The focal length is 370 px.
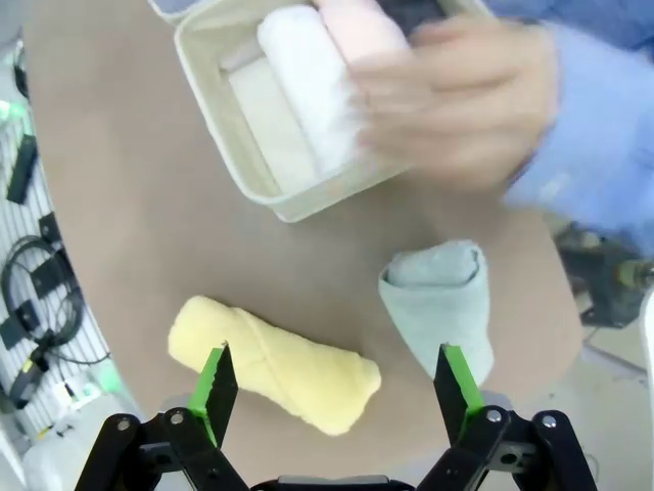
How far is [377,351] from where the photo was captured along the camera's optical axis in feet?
1.416

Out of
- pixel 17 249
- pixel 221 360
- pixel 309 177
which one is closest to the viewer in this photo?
pixel 221 360

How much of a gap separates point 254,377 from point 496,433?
31.1 centimetres

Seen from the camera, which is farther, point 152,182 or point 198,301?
point 152,182

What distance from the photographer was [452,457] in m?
0.077

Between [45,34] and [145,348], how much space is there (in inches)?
23.22

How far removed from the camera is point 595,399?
1340mm

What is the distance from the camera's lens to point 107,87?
0.435 meters

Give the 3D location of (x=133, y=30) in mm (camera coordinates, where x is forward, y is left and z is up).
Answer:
(432, 295, 338)

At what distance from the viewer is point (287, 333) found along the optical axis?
0.400m

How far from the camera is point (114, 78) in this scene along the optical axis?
435mm

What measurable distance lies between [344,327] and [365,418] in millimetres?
124

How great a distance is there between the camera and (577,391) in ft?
4.402

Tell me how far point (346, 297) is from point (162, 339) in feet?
0.801

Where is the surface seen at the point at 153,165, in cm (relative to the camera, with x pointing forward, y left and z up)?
(43.4, 22.6, 11.5)

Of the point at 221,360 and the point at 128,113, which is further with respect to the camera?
the point at 128,113

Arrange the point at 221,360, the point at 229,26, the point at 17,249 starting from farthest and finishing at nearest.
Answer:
the point at 17,249, the point at 229,26, the point at 221,360

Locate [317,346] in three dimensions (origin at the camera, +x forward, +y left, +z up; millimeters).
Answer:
(400, 12, -102)

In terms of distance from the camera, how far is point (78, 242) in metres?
0.441

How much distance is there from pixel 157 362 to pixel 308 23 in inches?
17.86

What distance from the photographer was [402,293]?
333 mm

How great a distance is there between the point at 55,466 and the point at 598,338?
6.206ft

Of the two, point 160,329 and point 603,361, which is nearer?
point 160,329
